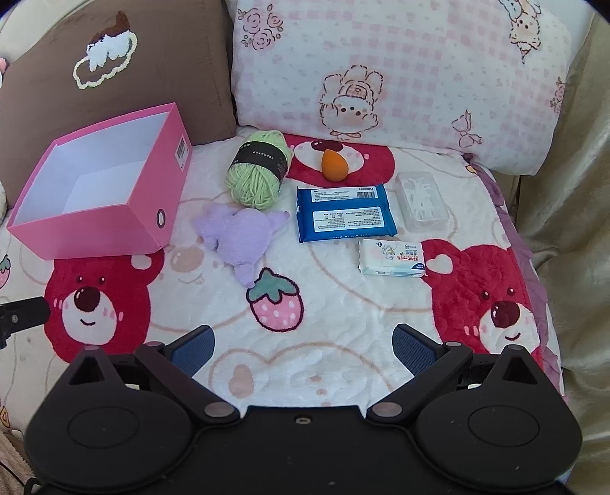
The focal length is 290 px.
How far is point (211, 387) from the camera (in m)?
0.268
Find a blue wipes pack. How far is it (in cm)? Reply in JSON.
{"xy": [337, 212], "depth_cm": 36.5}
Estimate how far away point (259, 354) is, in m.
0.291
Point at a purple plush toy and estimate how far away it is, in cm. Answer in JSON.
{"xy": [240, 234], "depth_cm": 33.0}
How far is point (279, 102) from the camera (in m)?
0.400
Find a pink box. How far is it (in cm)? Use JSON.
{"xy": [105, 189], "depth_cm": 41.2}
